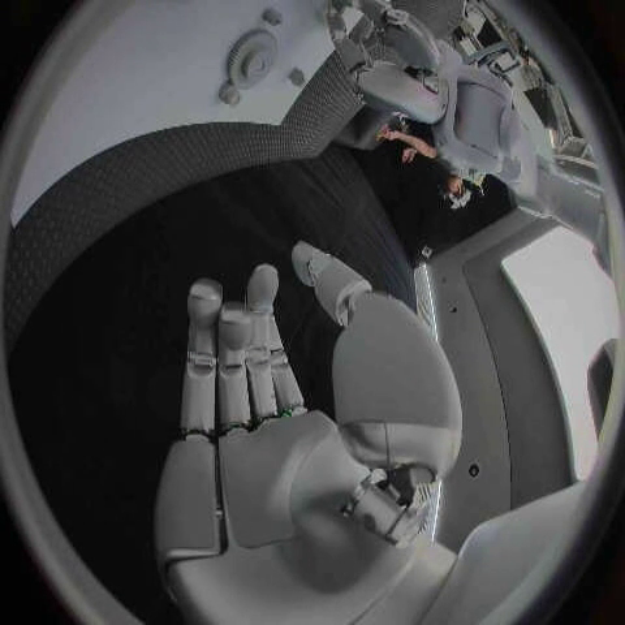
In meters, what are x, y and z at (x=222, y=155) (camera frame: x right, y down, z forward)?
(-0.143, -0.208, 0.227)

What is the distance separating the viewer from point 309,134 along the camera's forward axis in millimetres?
405

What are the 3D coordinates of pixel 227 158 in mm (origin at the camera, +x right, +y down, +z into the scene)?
(-141, -216, 243)

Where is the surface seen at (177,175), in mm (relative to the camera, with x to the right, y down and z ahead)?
(-181, -153, 175)

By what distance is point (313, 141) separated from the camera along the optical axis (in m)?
0.46

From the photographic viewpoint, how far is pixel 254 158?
31.4 cm

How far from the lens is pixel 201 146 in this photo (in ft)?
0.57

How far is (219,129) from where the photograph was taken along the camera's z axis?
175 millimetres

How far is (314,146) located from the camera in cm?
51.4

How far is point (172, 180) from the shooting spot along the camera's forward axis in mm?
174

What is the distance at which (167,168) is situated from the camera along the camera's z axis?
0.15 meters

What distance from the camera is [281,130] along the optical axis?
0.30 metres
